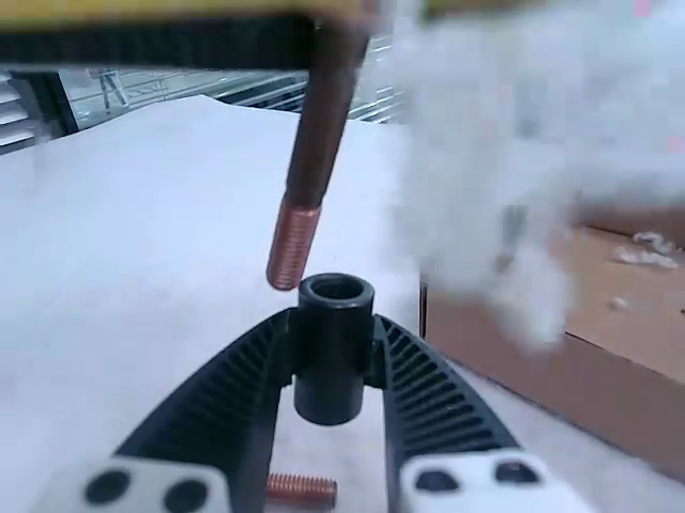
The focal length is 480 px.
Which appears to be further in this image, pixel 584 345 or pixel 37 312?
pixel 37 312

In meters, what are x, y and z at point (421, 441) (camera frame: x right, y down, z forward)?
(0.012, 0.032, 0.084)

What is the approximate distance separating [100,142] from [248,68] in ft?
1.85

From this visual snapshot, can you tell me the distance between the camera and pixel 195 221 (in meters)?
0.36

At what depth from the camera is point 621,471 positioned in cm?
16.4

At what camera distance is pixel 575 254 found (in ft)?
0.91

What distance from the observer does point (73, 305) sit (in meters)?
0.28

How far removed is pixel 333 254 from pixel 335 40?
0.22m

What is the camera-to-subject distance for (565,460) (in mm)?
170

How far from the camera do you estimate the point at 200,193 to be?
1.333 feet

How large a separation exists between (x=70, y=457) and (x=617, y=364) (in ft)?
0.66

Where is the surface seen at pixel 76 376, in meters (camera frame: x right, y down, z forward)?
(-0.128, 0.056, 0.226)

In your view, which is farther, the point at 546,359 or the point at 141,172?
the point at 141,172

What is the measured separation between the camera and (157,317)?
0.854ft

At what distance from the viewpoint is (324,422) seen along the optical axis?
0.428 ft

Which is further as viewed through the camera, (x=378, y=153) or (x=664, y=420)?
(x=378, y=153)

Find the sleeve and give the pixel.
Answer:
(331, 362)

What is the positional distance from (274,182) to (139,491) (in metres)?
0.36
